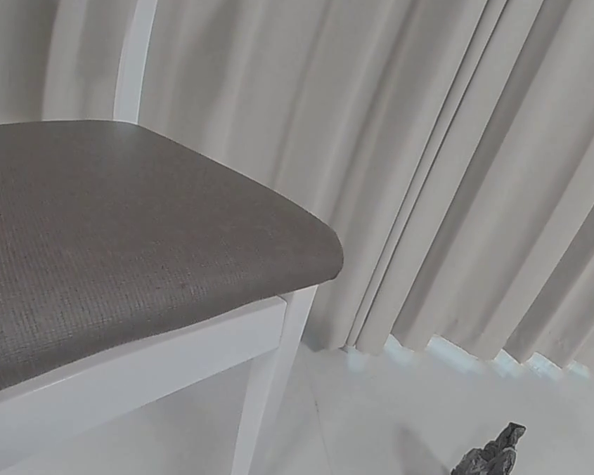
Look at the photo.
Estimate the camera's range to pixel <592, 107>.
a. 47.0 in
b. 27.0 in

b. 27.0 in

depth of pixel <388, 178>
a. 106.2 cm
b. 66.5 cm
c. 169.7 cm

b. 66.5 cm

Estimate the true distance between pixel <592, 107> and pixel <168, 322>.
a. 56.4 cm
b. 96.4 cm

b. 96.4 cm

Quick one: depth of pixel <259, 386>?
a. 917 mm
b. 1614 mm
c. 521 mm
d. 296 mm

d. 296 mm

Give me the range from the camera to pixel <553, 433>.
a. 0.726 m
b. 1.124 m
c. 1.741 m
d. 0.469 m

a. 0.726 m

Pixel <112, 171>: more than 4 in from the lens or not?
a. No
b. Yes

b. Yes

